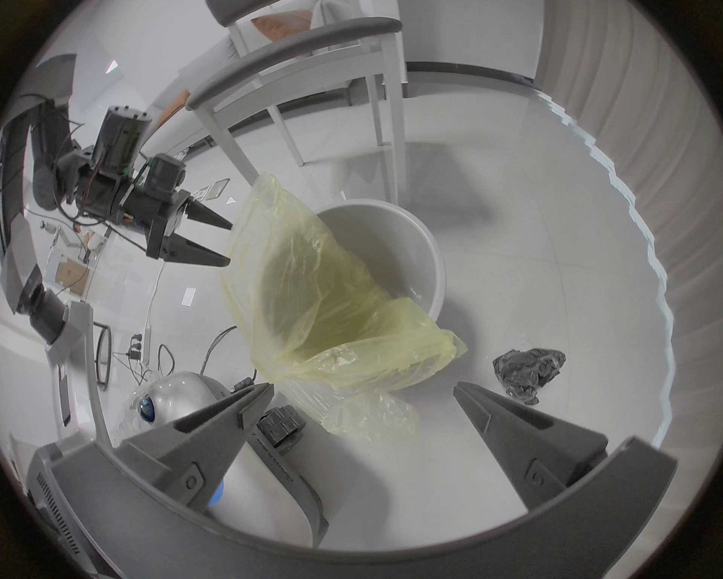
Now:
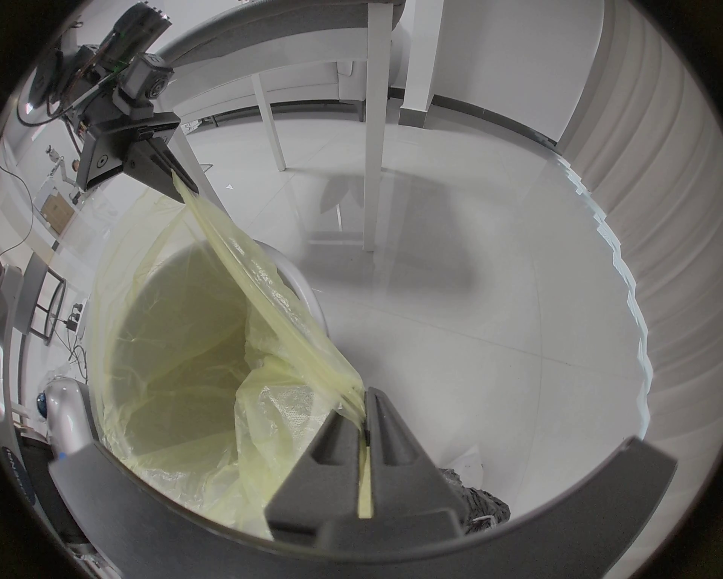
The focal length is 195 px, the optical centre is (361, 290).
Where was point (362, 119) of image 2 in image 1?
[350, 103]
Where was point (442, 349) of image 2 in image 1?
[478, 267]
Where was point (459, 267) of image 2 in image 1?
[475, 206]
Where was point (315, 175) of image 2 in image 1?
[333, 162]
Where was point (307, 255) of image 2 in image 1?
hidden
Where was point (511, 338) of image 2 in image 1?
[529, 251]
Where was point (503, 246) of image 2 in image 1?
[505, 183]
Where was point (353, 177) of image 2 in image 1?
[367, 156]
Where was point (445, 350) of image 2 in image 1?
[481, 267]
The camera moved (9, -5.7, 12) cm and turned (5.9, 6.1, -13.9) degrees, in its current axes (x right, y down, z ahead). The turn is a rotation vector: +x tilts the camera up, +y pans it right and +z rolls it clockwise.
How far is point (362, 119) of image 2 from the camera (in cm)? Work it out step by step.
Same point in image 1: (350, 103)
Lens distortion: too large to triangulate
Depth ≈ 85.6 cm
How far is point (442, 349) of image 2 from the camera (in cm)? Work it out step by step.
Same point in image 1: (478, 267)
Lens distortion: too large to triangulate
Depth ≈ 34.6 cm
